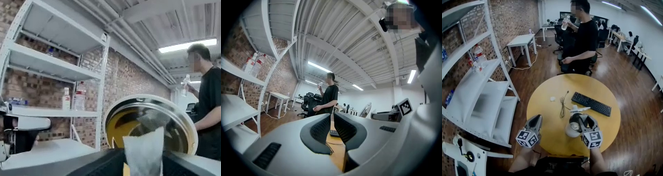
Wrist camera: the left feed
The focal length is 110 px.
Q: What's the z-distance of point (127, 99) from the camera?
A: approx. 0.13m
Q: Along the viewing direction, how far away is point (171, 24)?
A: approx. 1.93m
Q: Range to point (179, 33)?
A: approx. 2.09m
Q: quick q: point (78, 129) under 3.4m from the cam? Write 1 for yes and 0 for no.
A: 1
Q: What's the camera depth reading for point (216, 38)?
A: approx. 1.21m
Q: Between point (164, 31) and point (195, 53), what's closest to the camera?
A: point (195, 53)
